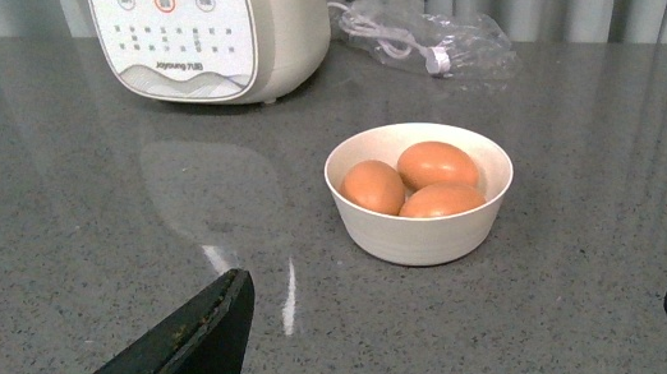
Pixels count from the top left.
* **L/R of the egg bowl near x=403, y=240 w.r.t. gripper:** left
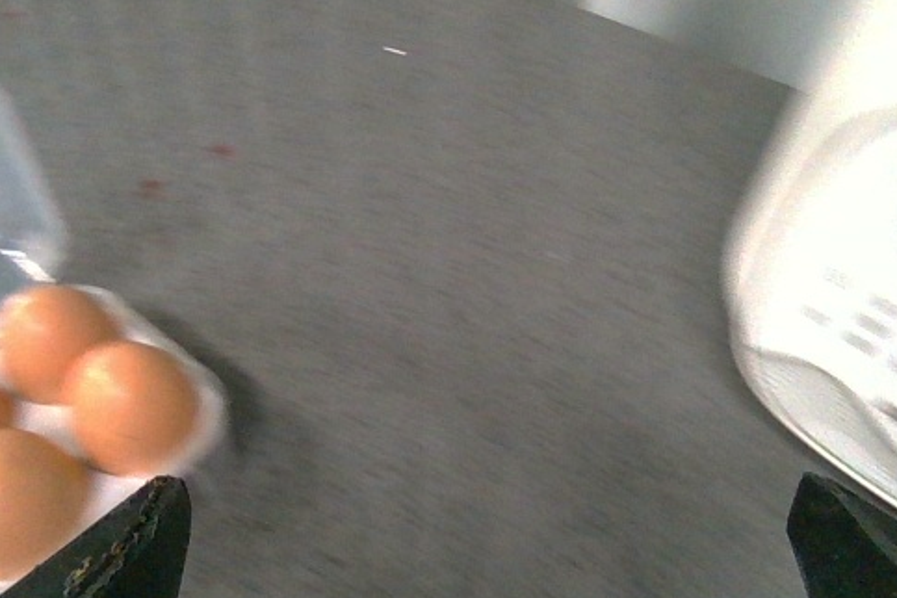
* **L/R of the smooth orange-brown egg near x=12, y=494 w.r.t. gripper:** left
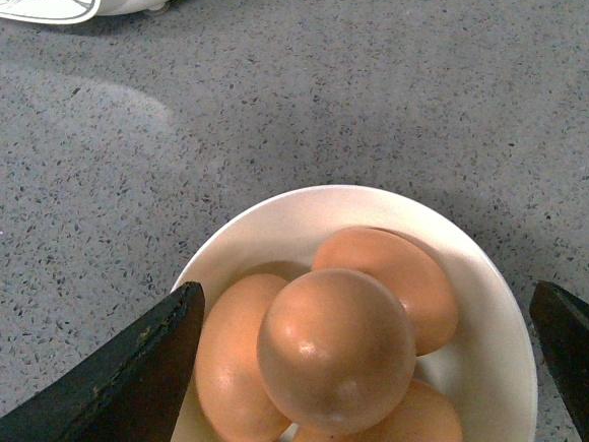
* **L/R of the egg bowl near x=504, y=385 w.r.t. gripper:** right
